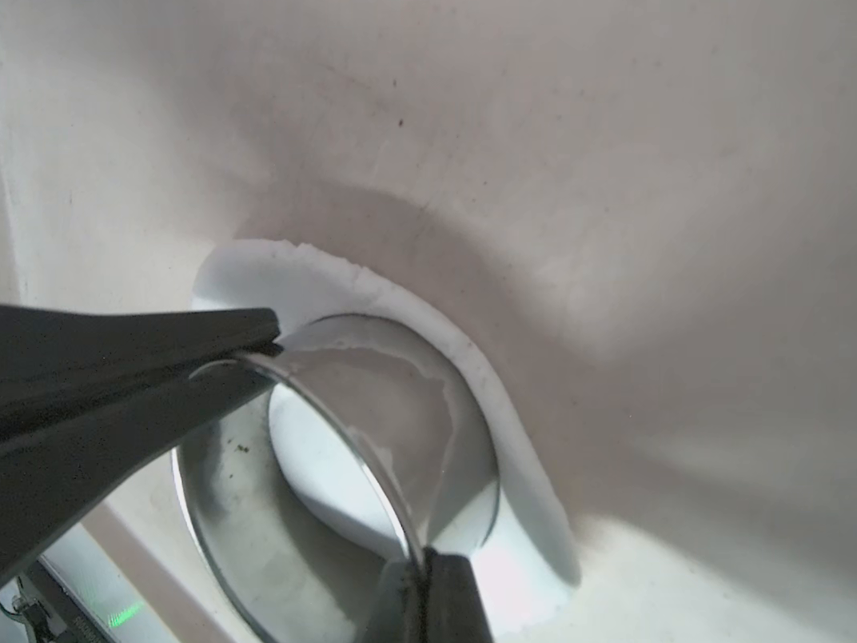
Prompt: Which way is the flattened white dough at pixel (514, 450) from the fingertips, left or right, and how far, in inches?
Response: 0.9 in to the right, approximately.

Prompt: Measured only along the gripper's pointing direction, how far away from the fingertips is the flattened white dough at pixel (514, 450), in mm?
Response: Estimated 19 mm.

